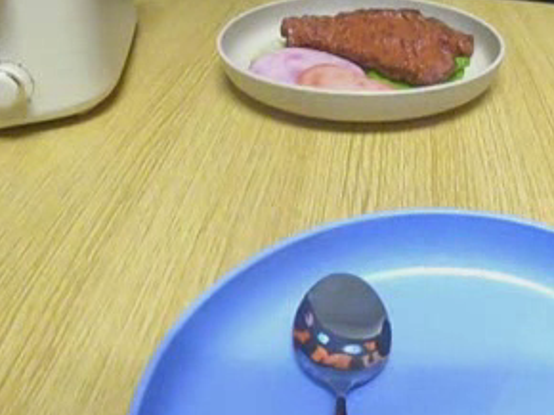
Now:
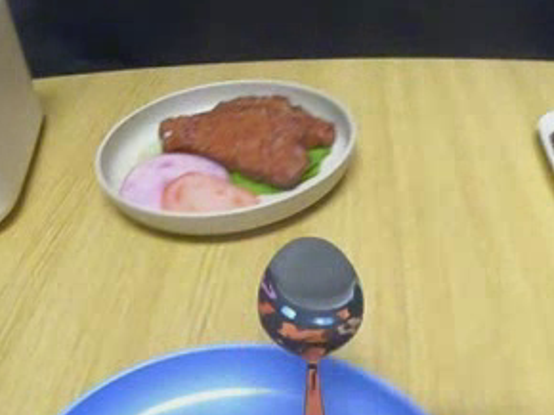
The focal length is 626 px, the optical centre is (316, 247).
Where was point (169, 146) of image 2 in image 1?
[294, 41]
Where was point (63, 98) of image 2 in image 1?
[156, 8]
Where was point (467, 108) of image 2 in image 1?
out of view
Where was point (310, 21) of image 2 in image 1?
out of view
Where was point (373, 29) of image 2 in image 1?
out of view
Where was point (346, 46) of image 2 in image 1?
out of view
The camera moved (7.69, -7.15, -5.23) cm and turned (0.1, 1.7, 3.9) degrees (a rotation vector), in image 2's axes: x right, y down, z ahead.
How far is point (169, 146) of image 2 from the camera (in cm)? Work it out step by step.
Same point in image 1: (294, 41)
Lens distortion: too large to triangulate
Depth: about 47.6 cm
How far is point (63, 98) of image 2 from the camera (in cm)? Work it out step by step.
Same point in image 1: (156, 8)
Lens distortion: too large to triangulate
Depth: about 60.8 cm
